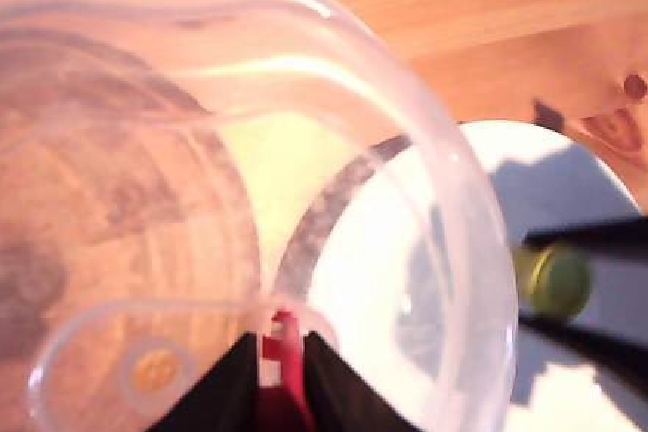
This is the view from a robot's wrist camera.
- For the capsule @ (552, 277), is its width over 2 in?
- No.
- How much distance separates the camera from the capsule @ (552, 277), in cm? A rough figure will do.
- 26 cm.
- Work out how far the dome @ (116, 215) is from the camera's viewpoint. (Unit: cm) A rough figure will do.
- 26 cm.
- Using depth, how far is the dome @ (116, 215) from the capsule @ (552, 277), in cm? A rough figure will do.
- 17 cm.
